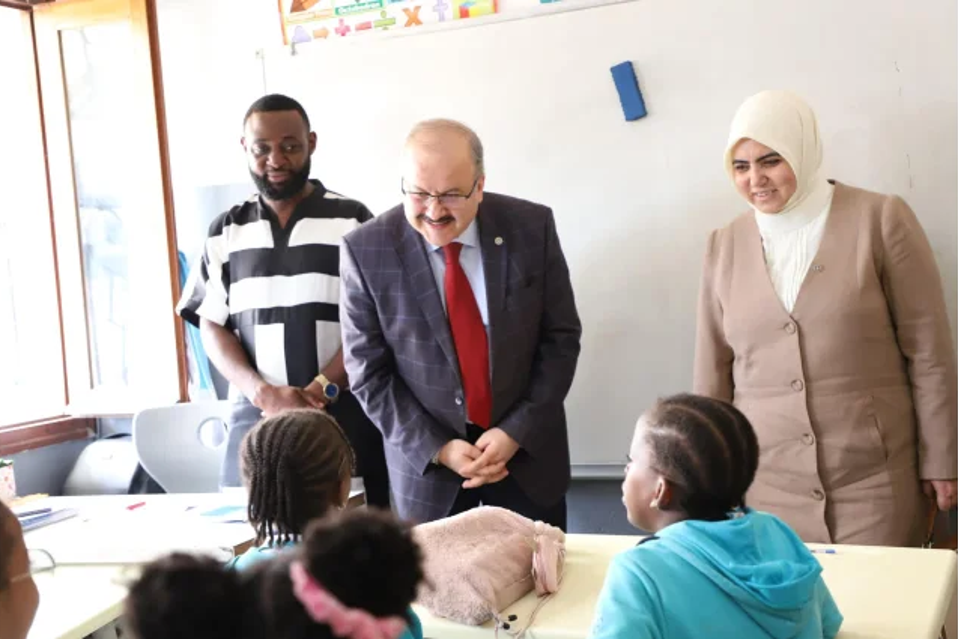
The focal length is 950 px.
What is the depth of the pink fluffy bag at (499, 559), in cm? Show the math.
Edge pixels: (414, 535), (565, 535)
Real size ≈ 22.2 cm
Size in pixels = 565 - 414 = 151 px
Depth = focal length * real size / size in pixels = 950 * 22.2 / 151 = 139.7 cm
